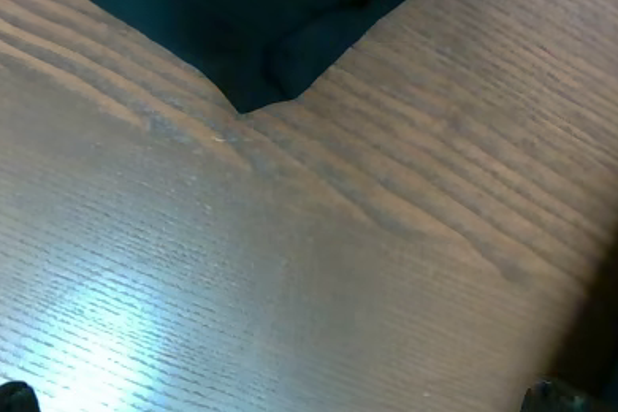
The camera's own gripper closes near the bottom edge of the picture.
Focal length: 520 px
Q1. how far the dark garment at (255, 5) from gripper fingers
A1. approx. 0.189 m

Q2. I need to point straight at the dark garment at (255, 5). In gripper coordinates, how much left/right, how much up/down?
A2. left 0.012 m and up 0.059 m

